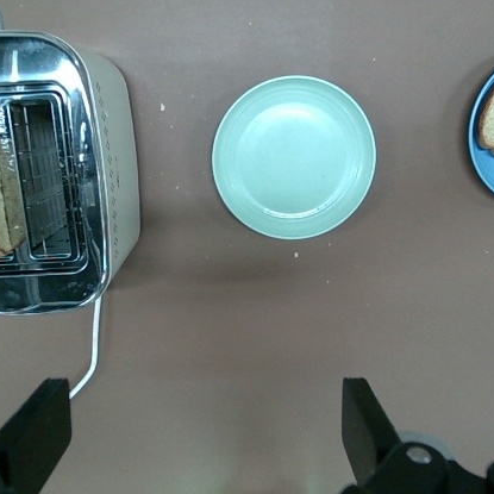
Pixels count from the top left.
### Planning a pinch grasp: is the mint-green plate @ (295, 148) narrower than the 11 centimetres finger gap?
Nope.

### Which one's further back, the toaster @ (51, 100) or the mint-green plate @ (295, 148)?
The mint-green plate is deeper.

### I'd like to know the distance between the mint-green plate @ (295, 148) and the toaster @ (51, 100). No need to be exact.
12 inches or so.

